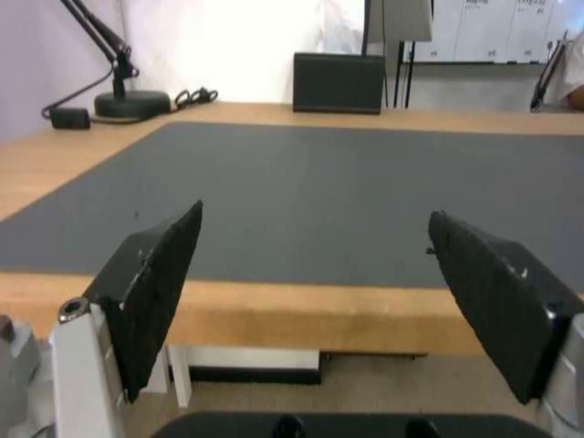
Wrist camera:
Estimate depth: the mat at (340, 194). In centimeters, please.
Depth: 31.5 cm.
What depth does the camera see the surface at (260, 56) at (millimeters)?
766 mm or so.
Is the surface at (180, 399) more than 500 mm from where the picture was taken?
Yes.
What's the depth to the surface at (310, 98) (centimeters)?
The camera is 67.2 cm from the surface at (310, 98).
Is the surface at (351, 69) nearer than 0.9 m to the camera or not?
Yes.
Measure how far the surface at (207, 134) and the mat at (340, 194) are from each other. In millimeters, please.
Close to 281 mm.
